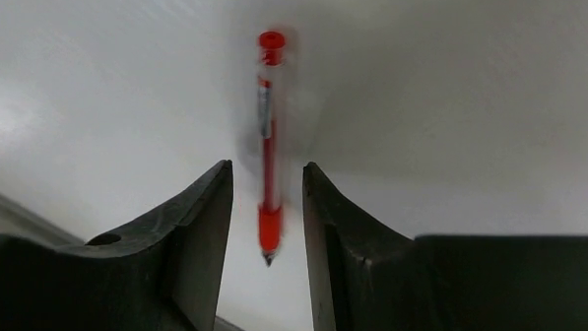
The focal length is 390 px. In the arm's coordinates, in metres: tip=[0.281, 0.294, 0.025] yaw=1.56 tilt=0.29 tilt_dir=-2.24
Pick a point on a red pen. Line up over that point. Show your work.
Red pen: at (268, 134)
Spot straight below the gripper: (271, 155)
Error right in the image ≈ -0.001 m
Error up in the image ≈ 0.011 m
Image right, in the arm's axes = (cos(yaw), sin(yaw)) = (cos(1.56), sin(1.56)) = (0.011, 1.000)
Image up, in the arm's axes = (-sin(yaw), cos(yaw)) = (-1.000, 0.011)
Move = error right × image right + error up × image up = -0.001 × (0.011, 1.000) + 0.011 × (-1.000, 0.011) = (-0.011, -0.001) m
Goal = tip + move = (0.281, 0.294) + (-0.011, -0.001) = (0.270, 0.293) m
Length of the move = √((-0.011)² + (-0.001)²) = 0.011 m
Lined up already (within 0.02 m)? 0.011 < 0.02, so yes
